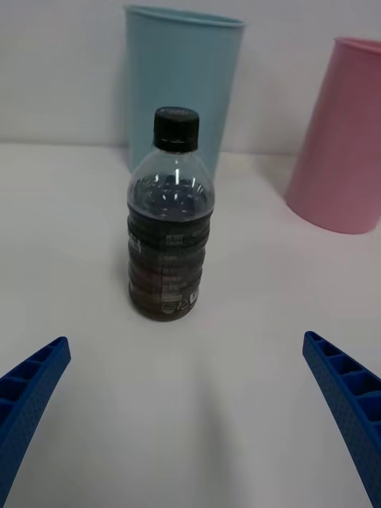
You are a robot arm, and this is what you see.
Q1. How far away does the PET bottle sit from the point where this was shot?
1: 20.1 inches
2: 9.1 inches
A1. 2

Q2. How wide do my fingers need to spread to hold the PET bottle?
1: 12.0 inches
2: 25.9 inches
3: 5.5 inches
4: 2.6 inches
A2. 4

